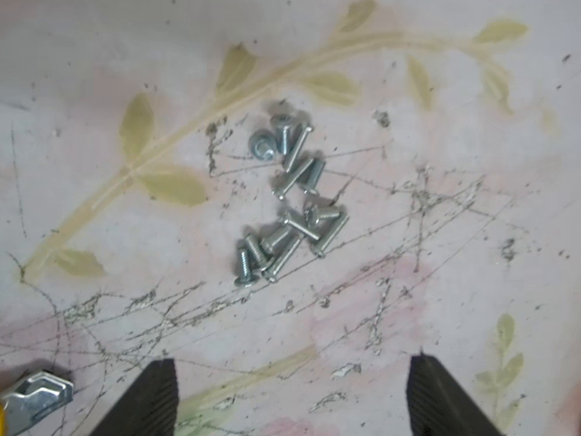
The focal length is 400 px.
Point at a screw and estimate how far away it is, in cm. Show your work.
Pixel: (294, 175)
Endpoints: (277, 197), (308, 157)
Size in pixels = sqrt((308 - 277)^2 + (197 - 157)^2) = 51 px
Real size ≈ 2.2 cm
Distance = focal length * real size / size in pixels = 400 * 2.2 / 51 = 17.3 cm
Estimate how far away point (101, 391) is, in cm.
18.2
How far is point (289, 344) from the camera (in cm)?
20.2
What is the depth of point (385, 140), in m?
0.188
